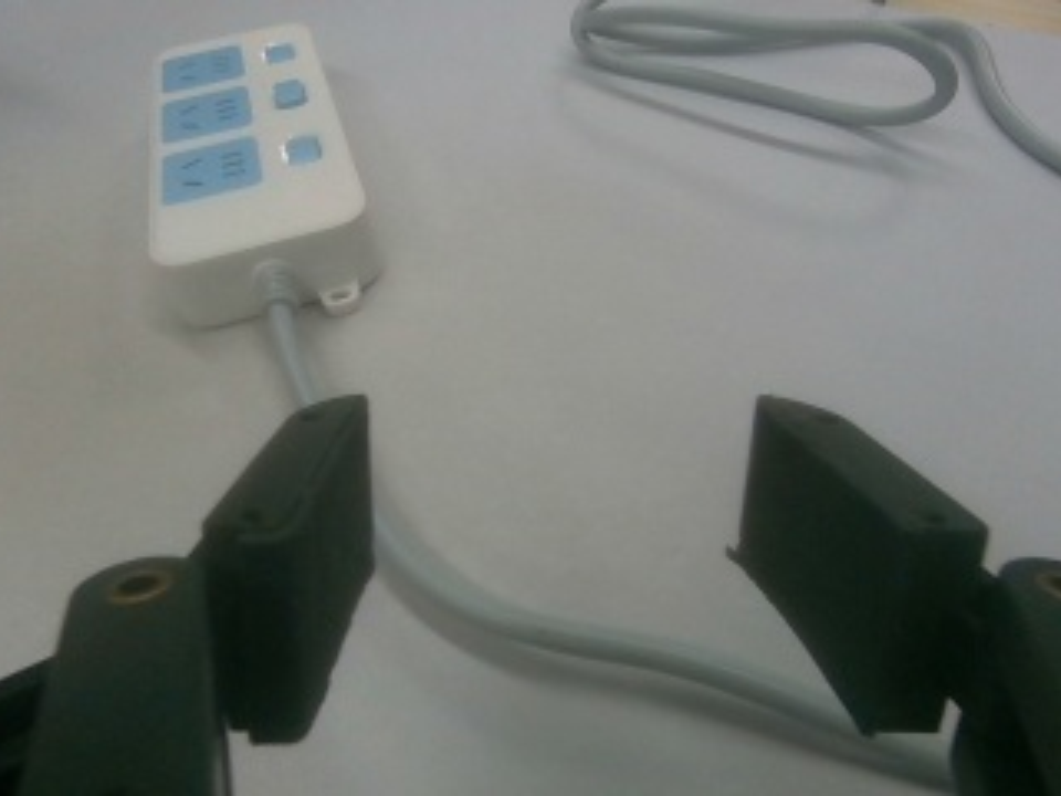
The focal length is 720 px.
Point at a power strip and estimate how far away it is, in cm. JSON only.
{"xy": [256, 180], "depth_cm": 24.7}
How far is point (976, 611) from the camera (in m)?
0.069
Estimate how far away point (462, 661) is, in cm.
16.7
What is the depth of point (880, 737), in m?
0.150
